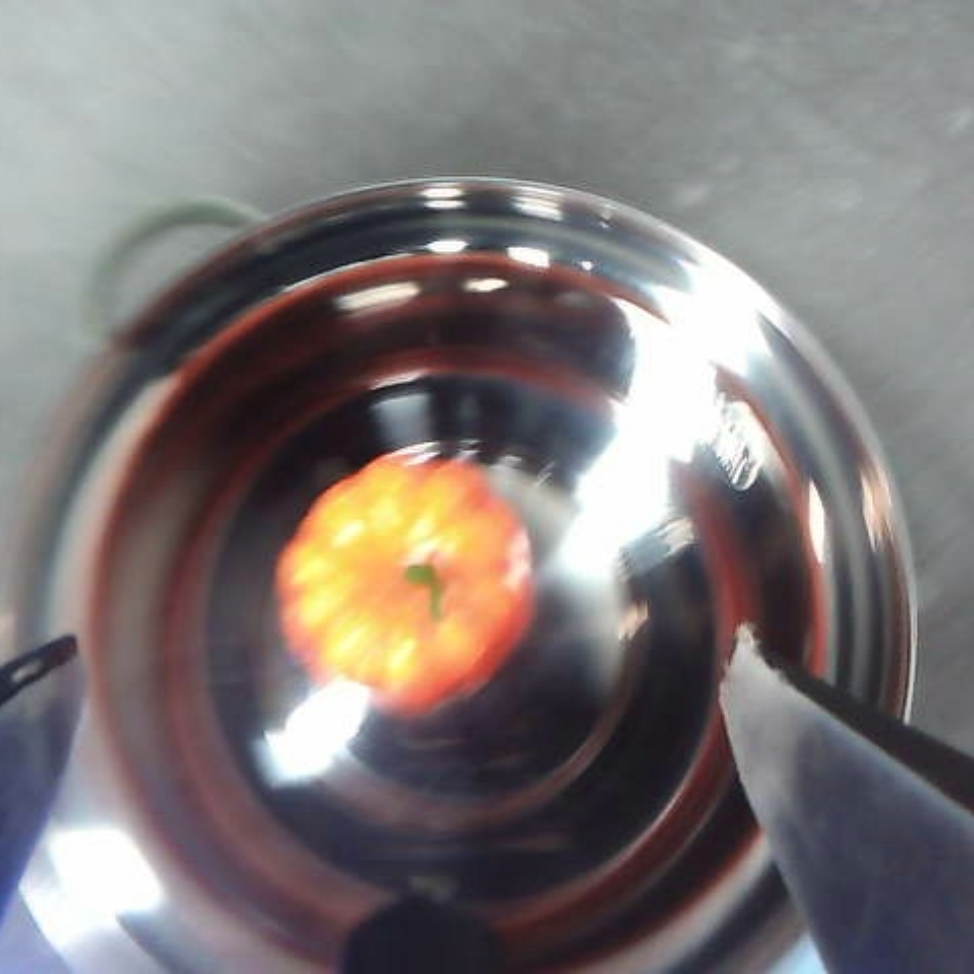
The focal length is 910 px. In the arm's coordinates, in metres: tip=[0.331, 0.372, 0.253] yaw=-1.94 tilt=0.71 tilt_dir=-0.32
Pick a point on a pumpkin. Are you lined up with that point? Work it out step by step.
Pumpkin: at (406, 579)
Going straight down, the gripper lands at: (424, 747)
Gap right in the image: about -0.005 m
Gap up in the image: about 0.042 m
Image right, in the arm's axes = (cos(yaw), sin(yaw)) = (cos(-1.94), sin(-1.94)) = (-0.361, -0.933)
Image up, in the arm's axes = (-sin(yaw), cos(yaw)) = (0.933, -0.361)
Move = gap right * image right + gap up * image up = -0.005 * (-0.361, -0.933) + 0.042 * (0.933, -0.361) = (0.041, -0.010) m
New position = tip + move = (0.331, 0.372) + (0.041, -0.010) = (0.372, 0.362) m
Distance to move = sqrt(0.041^2 + (-0.010)^2) = 0.042 m
Lined up (within 0.02 m)? 0.042 >= 0.02, so no
